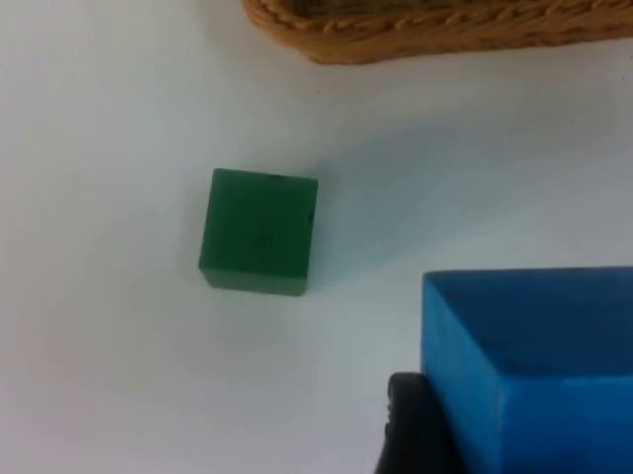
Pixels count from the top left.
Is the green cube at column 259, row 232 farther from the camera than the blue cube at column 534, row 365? yes
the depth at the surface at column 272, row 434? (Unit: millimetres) 304mm
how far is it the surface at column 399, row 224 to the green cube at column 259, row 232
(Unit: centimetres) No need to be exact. 9cm
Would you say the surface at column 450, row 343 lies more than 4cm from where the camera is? yes
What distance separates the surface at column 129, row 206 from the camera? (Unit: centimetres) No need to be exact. 33cm
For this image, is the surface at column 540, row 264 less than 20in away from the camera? yes
